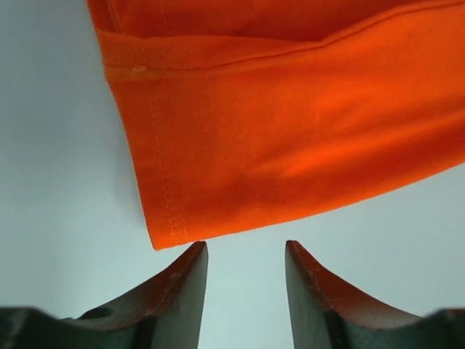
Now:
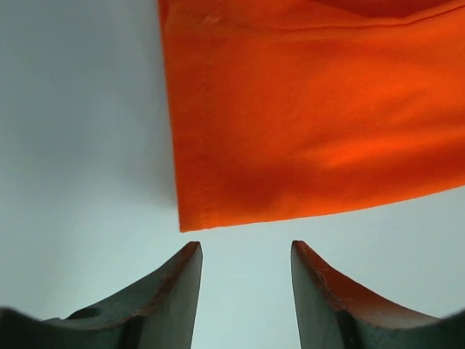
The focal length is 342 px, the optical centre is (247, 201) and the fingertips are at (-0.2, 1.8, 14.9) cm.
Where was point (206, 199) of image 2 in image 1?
[173, 218]
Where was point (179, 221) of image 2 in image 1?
[151, 240]
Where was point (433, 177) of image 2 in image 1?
[390, 175]
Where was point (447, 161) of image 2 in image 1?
[399, 159]
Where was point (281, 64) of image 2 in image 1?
[222, 93]
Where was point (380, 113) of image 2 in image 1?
[326, 123]
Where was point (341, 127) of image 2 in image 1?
[290, 139]
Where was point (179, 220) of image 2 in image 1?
[151, 240]
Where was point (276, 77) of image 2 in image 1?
[220, 104]
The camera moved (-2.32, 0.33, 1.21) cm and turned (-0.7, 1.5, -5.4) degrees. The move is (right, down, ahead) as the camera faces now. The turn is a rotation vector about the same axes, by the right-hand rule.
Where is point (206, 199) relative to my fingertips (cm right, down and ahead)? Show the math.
In image 1: (173, 218)
Lens distortion: small
Without the rotation = (173, 218) rotated by (0.7, -1.5, 5.4) degrees = (163, 206)
Disparity in x = 163 − 206 = -43 px
Pixels from centre = 163 − 247 = -84 px
Depth = (focal length × move right − pixels from centre × move ahead) ÷ disparity = (342 × (-2.32) − (-84) × 1.21) ÷ (-43) = (-793.44 − (-101.64)) ÷ (-43) = -691.8 ÷ (-43) = 16.1 cm
Right of the camera = (x − centre x) × depth ÷ focal length = (206 − 247) × 16.1 ÷ 342 = -1.9 cm
Down from the camera = (y − centre y) × depth ÷ focal length = (199 − 201) × 16.1 ÷ 342 = -0.1 cm
From the fingertips = (right, down, depth) − fingertips = (-1.9, -0.1, 16.1) − (-0.2, 1.8, 14.9) = (-1.7, -1.9, 1.2) cm
Between the fingers? no
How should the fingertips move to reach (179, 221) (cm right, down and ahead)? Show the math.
In image 1: (151, 240)
Lens distortion: small
Without the rotation = (151, 240) rotated by (0.7, -1.5, 5.4) degrees = (138, 226)
Disparity in x = 138 − 179 = -41 px
Pixels from centre = 138 − 247 = -109 px
Depth = (focal length × move right − pixels from centre × move ahead) ÷ disparity = (342 × (-2.32) − (-109) × 1.21) ÷ (-41) = (-793.44 − (-131.89)) ÷ (-41) = -661.55 ÷ (-41) = 16.1 cm
Right of the camera = (x − centre x) × depth ÷ focal length = (179 − 247) × 16.1 ÷ 342 = -3.2 cm
Down from the camera = (y − centre y) × depth ÷ focal length = (221 − 201) × 16.1 ÷ 342 = 0.9 cm
From the fingertips = (right, down, depth) − fingertips = (-3.2, 0.9, 16.1) − (-0.2, 1.8, 14.9) = (-3.0, -0.9, 1.2) cm
Between the fingers? maybe
